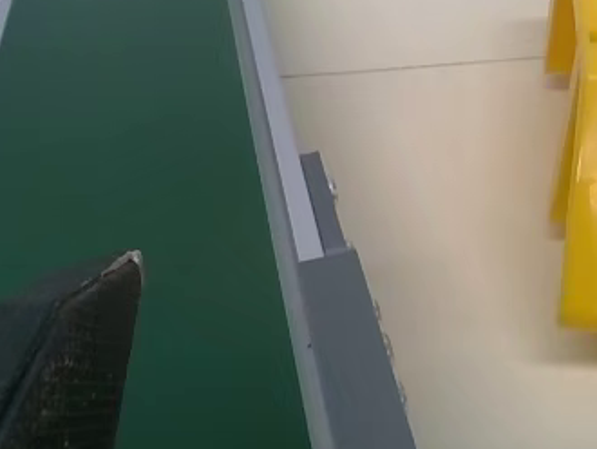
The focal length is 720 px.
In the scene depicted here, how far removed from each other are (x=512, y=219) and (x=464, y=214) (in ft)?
0.055

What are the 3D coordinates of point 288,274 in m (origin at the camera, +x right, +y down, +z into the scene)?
(-0.002, 0.011, 0.156)

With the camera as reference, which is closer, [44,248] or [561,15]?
[44,248]

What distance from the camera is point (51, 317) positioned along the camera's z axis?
0.246 ft

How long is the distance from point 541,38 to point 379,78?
0.077 meters

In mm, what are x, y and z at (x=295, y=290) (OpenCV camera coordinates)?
(0, 14, 151)

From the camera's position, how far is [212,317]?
0.498ft

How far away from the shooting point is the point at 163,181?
187 millimetres

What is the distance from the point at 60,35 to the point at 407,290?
5.86 inches

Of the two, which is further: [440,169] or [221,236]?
[440,169]

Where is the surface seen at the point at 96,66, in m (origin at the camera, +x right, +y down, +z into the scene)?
(-0.065, -0.051, 0.232)

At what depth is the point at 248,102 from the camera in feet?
0.677

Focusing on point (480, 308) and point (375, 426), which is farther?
point (480, 308)

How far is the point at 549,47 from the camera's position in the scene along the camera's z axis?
0.280 m

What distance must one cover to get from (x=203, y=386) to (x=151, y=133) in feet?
0.288

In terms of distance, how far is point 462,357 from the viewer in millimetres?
210

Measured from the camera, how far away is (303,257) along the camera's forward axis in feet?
0.519

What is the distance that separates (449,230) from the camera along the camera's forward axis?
244 mm

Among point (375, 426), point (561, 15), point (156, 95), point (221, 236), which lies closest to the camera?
point (375, 426)

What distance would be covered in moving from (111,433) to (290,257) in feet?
0.246

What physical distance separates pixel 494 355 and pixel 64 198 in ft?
0.422

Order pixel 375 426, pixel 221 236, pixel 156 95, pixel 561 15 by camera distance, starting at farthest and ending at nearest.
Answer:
pixel 561 15 > pixel 156 95 > pixel 221 236 > pixel 375 426

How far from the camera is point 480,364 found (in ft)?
0.680
